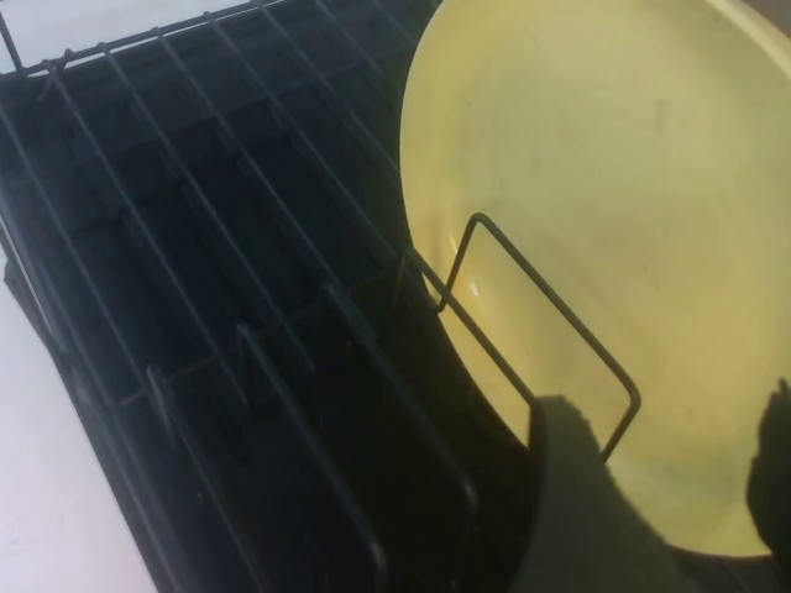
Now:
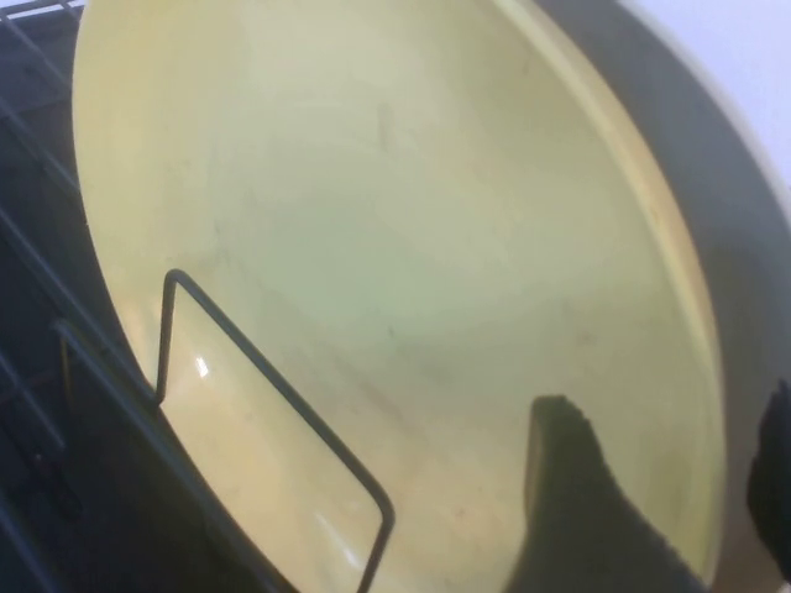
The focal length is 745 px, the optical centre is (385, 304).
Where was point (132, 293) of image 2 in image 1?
[427, 228]
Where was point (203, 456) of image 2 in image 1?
[469, 357]
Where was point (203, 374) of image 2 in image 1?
[474, 295]
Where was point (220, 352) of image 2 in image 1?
[489, 279]
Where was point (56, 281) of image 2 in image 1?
[361, 214]
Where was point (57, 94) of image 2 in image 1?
[357, 60]
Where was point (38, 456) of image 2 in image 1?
[351, 344]
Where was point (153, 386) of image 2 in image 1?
[435, 300]
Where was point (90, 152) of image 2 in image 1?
[414, 122]
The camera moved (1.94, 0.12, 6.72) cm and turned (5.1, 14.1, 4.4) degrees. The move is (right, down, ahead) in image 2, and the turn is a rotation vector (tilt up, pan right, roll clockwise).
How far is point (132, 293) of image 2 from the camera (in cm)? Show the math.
Same point in image 1: (427, 228)
Lens distortion: small
With the camera's turn undone = (427, 228) rotated by (-5.1, -14.1, -4.4) degrees = (239, 298)
Disparity in x = 239 - 132 = 107 px
Pixels from centre = 239 - 385 = -146 px
Depth = (focal length × move right - pixels from centre × move ahead) / disparity = (745 × 1.94 - (-146) × 6.72) / 107 = (1445.3 - (-981.12)) / 107 = 2426.42 / 107 = 22.7 cm
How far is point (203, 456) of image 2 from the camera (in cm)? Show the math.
Same point in image 1: (469, 357)
Lens distortion: small
With the camera's turn undone = (469, 357) rotated by (-5.1, -14.1, -4.4) degrees = (291, 425)
Disparity in x = 291 - 203 = 88 px
Pixels from centre = 291 - 385 = -94 px
Depth = (focal length × move right - pixels from centre × move ahead) / disparity = (745 × 1.94 - (-94) × 6.72) / 88 = (1445.3 - (-631.68)) / 88 = 2076.98 / 88 = 23.6 cm
